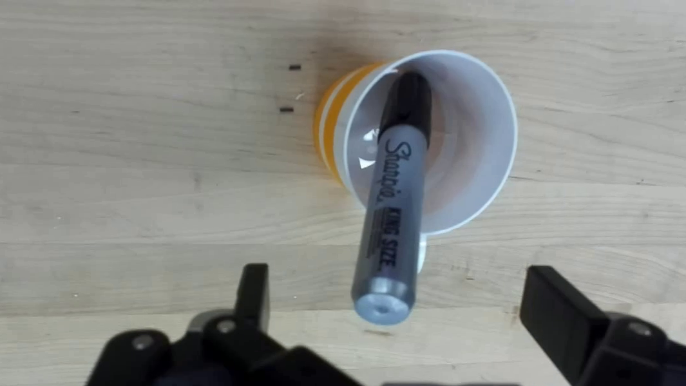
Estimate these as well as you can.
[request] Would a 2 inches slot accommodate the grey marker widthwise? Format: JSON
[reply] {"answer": true}
